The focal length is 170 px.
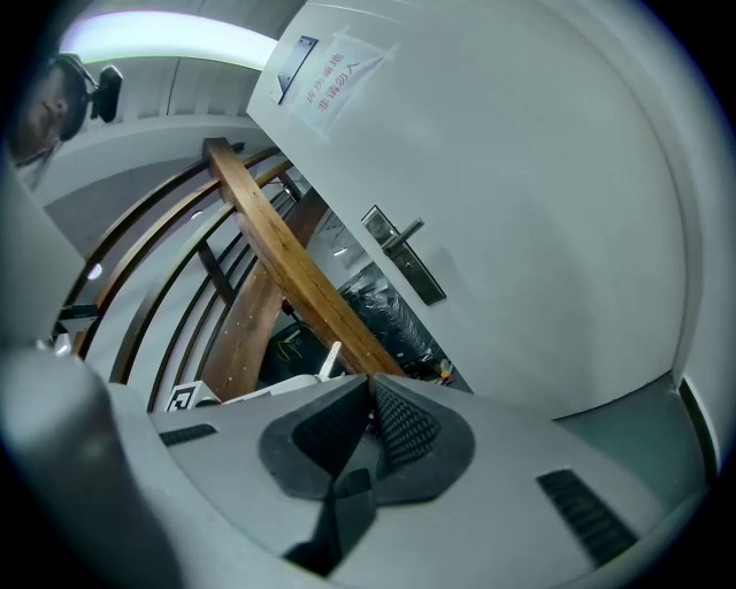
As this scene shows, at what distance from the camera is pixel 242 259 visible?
6.340 feet

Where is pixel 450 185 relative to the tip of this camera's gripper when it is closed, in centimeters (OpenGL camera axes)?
(19.7, 30.5, -24.3)

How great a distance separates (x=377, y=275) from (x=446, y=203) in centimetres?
90.1

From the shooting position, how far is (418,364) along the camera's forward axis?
1289mm

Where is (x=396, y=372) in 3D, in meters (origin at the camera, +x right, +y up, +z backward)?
(0.132, -0.392, -0.810)

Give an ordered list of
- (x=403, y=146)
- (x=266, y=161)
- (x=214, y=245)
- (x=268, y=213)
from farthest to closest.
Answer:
(x=214, y=245), (x=266, y=161), (x=268, y=213), (x=403, y=146)

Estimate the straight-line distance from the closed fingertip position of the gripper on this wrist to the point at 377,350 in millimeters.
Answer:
728

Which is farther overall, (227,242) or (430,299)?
(227,242)

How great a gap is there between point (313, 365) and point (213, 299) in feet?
4.805

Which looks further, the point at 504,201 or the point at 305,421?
the point at 504,201

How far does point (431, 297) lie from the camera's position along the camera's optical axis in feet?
1.694

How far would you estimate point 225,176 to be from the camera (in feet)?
2.094

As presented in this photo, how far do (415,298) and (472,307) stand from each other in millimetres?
176

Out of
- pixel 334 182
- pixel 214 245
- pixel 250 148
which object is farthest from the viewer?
pixel 214 245

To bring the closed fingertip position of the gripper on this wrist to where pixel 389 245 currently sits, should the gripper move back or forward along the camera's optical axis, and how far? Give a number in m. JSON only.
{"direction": "forward", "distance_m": 0.367}

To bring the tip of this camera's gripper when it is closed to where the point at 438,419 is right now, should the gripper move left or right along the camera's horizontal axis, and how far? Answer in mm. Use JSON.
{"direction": "right", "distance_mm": 34}

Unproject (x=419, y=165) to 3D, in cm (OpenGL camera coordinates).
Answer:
(12.1, 31.1, -35.9)

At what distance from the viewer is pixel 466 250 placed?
1.322 ft

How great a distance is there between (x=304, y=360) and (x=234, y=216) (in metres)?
0.977

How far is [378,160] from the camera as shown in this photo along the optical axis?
398mm

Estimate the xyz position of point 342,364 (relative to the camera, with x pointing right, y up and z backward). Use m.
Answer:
(-0.134, -0.347, -0.806)

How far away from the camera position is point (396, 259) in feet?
1.694

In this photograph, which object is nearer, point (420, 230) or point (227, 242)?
point (420, 230)

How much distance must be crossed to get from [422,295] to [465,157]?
38.9 centimetres

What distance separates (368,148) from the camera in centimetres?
39.3

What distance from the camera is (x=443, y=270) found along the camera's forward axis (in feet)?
1.517

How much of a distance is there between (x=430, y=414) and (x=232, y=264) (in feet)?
8.182
